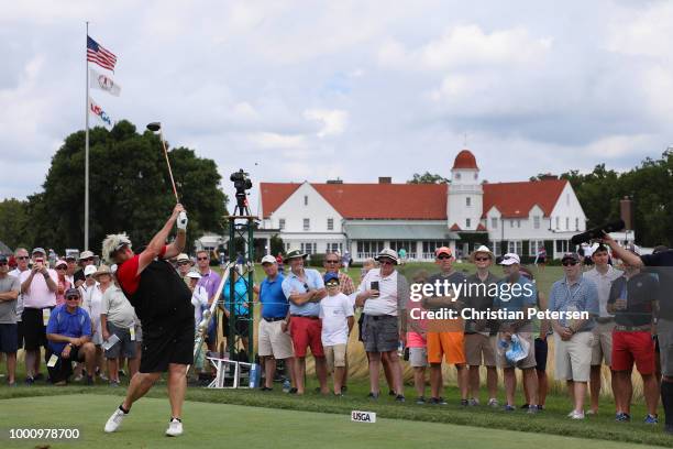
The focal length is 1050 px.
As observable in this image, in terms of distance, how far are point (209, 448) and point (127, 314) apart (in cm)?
831

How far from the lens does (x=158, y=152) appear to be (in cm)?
7956

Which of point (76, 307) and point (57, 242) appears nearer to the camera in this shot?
point (76, 307)

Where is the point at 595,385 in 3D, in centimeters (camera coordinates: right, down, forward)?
(327, 203, 1326)

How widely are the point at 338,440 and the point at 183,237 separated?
7.47ft

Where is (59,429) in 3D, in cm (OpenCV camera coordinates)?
(-242, 179, 918)

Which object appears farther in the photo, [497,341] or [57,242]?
[57,242]

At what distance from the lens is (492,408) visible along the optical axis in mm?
13117

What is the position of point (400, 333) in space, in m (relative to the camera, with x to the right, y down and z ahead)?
(0.90, 1.53, 14.66)

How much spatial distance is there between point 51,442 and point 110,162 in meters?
71.5

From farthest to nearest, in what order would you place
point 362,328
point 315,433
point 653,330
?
1. point 362,328
2. point 653,330
3. point 315,433

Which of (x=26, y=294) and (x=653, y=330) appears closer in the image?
(x=653, y=330)

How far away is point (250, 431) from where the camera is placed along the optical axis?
367 inches

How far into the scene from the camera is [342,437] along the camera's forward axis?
901 centimetres

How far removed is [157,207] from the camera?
76.3 meters

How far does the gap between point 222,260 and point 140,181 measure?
10593 mm

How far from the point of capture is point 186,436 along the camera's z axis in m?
9.02

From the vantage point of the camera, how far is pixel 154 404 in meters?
11.8

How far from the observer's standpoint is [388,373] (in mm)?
15039

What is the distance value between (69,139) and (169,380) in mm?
73271

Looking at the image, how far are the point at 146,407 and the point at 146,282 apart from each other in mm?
2471

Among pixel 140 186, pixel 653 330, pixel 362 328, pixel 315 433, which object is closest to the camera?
pixel 315 433

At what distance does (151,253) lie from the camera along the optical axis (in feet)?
30.1
